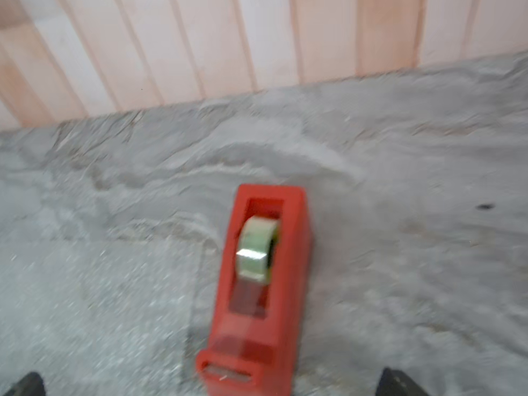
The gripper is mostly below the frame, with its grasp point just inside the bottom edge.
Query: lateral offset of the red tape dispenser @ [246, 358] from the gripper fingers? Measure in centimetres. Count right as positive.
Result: 1.8
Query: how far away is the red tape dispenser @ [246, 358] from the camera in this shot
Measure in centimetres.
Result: 24.4
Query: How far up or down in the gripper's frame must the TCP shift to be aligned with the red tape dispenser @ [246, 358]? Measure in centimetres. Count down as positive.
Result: 11.8
